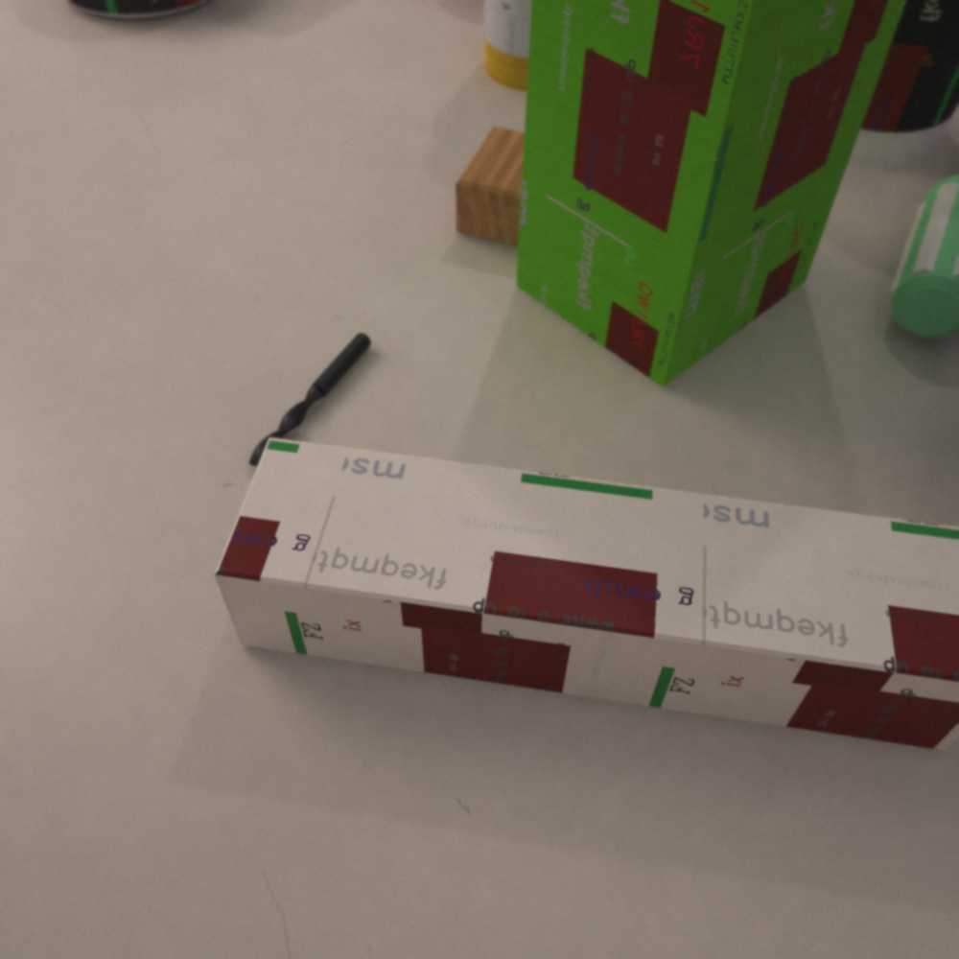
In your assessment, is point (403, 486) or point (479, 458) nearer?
point (403, 486)

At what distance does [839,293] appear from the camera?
32.6 cm

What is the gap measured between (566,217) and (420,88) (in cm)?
16.2

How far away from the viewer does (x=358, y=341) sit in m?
0.299

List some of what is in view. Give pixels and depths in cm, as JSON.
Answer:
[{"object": "box", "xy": [601, 591], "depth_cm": 20.9}]

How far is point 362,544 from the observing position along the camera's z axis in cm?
21.6

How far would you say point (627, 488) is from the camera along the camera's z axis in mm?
227

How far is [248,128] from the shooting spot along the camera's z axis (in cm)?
38.7

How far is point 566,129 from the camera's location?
0.266 meters

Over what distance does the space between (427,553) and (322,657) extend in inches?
1.74

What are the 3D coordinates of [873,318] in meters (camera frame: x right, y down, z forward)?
(0.134, -0.055, 0.318)

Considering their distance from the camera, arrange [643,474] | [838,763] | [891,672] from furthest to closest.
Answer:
[643,474] > [838,763] > [891,672]

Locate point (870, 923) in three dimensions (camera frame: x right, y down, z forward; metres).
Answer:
(0.083, 0.094, 0.198)

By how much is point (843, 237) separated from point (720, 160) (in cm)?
13.5

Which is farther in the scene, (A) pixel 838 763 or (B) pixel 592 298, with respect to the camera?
(B) pixel 592 298

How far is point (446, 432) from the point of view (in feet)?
0.928

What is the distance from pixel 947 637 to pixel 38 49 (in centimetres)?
44.1

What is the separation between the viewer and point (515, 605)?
0.206m
